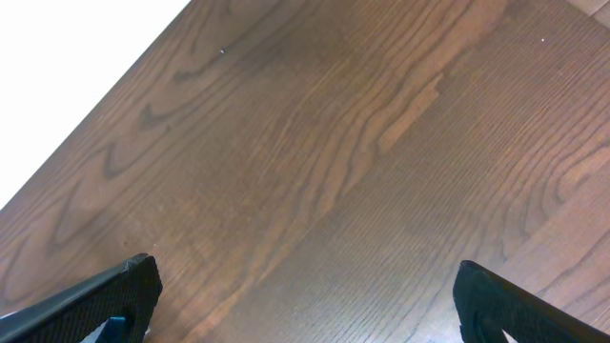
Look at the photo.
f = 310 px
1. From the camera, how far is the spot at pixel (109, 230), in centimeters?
Relative to the camera, the spot at pixel (109, 230) sits at a depth of 43.5 cm.
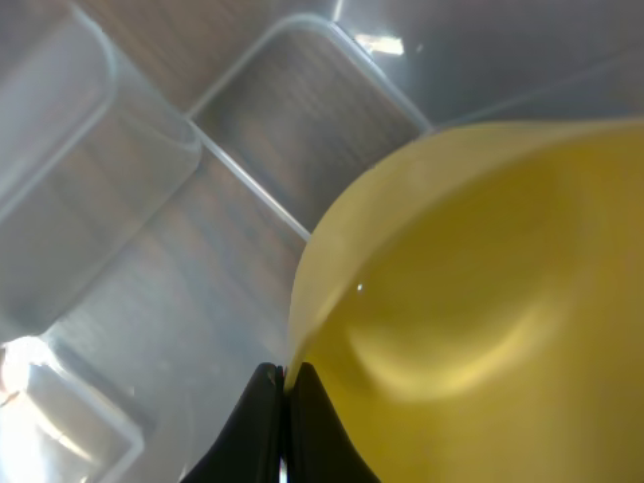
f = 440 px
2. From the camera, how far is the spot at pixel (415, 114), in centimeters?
Relative to the camera, the spot at pixel (415, 114) sits at a depth of 19.0 cm.
